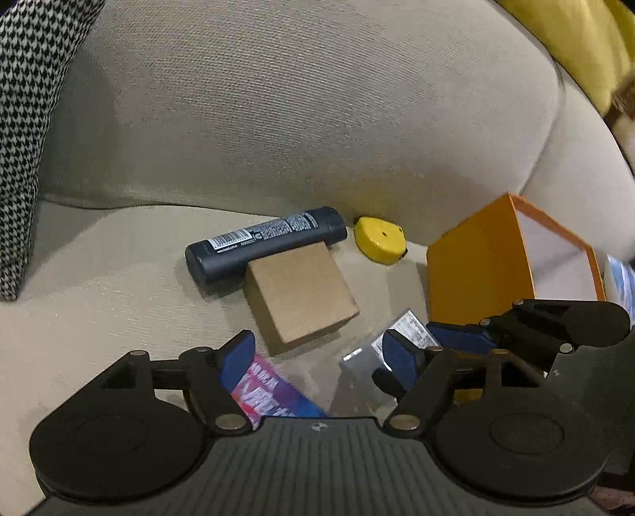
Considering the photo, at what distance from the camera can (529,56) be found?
191mm

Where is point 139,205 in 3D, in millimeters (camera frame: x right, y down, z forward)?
(-159, -53, 226)

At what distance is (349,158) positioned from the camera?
0.793ft

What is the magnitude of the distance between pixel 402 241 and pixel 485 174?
12.7cm

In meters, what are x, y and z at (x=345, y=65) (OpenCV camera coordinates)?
(0.021, -0.149, 0.184)

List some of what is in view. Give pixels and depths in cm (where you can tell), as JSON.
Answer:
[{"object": "yellow tape measure", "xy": [380, 240], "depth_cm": 26.6}, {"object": "houndstooth cushion", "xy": [24, 118]}, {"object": "red-and-blue flat pack", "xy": [270, 392], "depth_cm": 17.0}, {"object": "brown cardboard cube", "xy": [300, 296], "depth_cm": 18.2}, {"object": "dark blue tube", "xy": [263, 246], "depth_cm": 20.7}, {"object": "orange box", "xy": [476, 258], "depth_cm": 21.7}]

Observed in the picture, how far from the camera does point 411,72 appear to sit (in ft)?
0.637

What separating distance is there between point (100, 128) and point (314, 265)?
0.670 ft

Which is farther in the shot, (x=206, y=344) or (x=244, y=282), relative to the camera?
(x=244, y=282)

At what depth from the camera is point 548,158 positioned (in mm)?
278

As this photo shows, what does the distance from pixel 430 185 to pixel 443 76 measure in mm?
110

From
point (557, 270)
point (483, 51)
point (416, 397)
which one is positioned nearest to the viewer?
point (416, 397)

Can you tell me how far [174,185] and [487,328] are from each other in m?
0.256

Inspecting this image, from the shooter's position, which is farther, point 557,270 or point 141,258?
point 557,270

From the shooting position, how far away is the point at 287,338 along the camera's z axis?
168 millimetres

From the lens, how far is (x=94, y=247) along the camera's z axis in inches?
7.30

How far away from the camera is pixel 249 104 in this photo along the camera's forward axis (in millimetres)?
193

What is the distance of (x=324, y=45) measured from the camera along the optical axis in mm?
171
